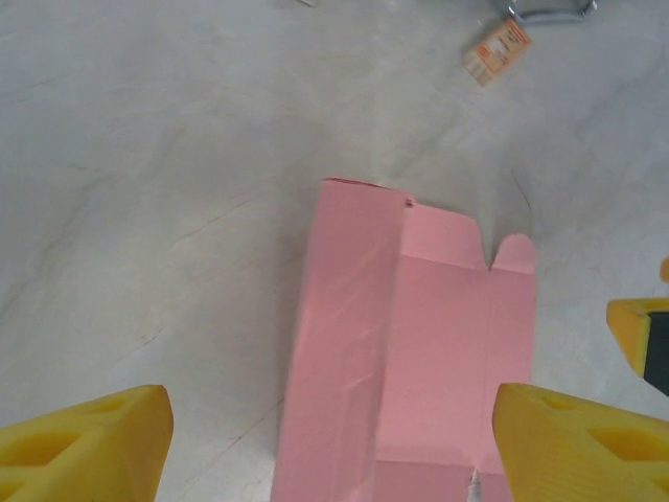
Q1. Which is nearer in depth, the cardboard seen at [412, 332] or the small wooden block seen at [507, 42]? Answer in a sentence.
A1. That would be the cardboard.

Q2. how wide would u say the small wooden block seen at [507, 42] is
Measure in inches. A rough figure will do. Answer in a sentence.
A2. It's about 1 in across.

